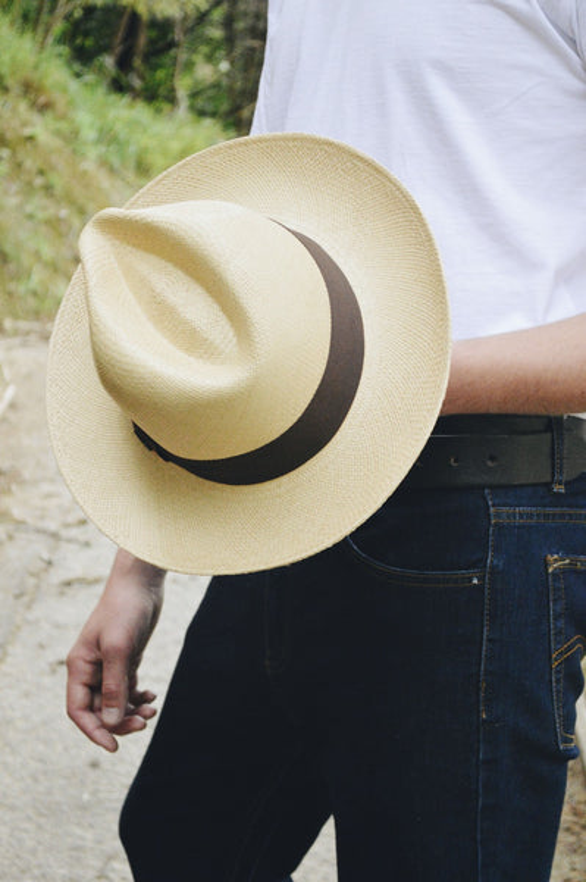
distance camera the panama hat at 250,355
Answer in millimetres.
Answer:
~961 mm
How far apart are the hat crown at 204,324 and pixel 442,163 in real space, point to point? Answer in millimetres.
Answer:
~231 mm
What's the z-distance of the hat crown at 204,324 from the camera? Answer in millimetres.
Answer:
~990 mm
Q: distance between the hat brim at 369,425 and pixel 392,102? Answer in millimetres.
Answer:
~255 mm
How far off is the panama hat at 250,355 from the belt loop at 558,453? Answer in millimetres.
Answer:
~255 mm
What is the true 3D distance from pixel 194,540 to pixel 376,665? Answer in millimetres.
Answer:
~166 mm
